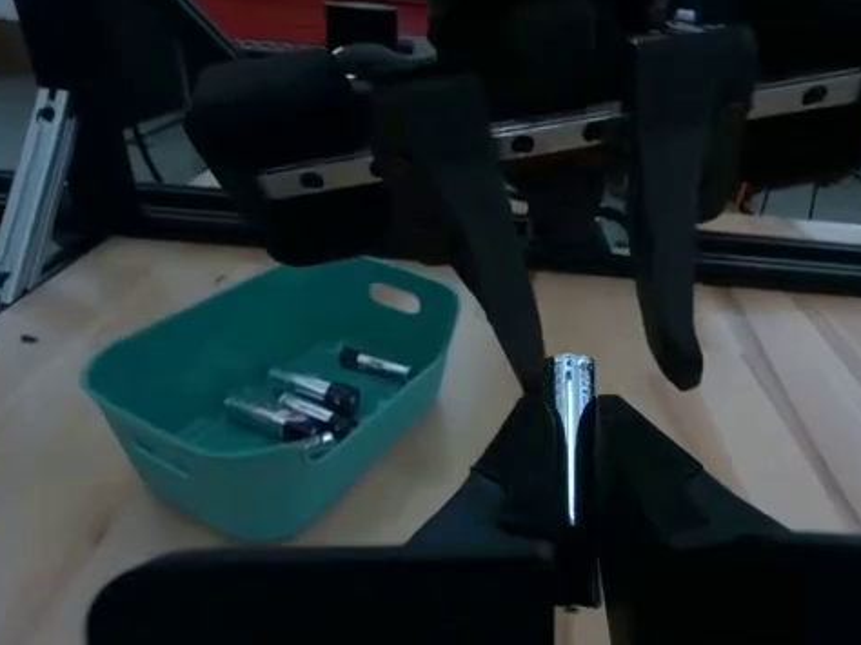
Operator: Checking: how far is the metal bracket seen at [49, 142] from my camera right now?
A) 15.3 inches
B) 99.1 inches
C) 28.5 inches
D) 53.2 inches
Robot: A)
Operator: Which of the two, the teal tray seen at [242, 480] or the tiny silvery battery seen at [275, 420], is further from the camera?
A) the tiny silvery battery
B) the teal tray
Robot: A)
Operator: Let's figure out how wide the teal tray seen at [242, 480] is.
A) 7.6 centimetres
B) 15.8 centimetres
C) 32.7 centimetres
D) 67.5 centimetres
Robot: B)
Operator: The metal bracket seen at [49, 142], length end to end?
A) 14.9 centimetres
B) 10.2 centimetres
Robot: A)
